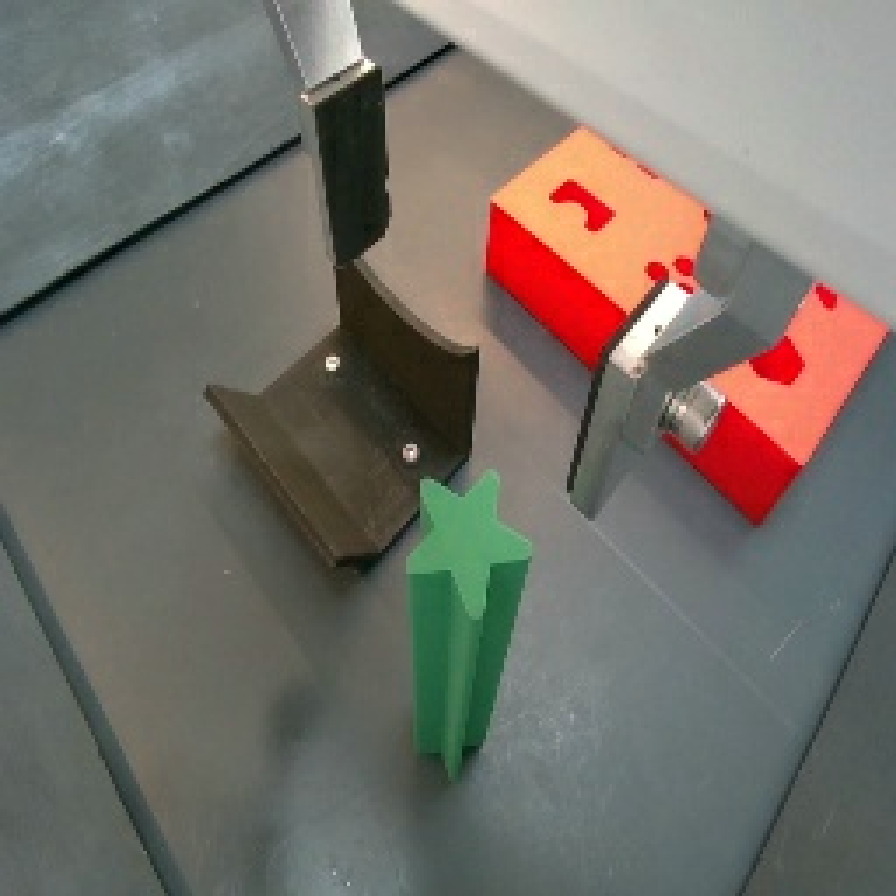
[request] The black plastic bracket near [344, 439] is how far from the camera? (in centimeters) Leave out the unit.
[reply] 34.0
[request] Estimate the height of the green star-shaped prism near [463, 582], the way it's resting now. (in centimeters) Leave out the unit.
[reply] 15.1
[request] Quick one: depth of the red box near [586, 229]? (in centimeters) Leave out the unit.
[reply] 36.6
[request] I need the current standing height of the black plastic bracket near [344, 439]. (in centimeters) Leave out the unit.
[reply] 5.9
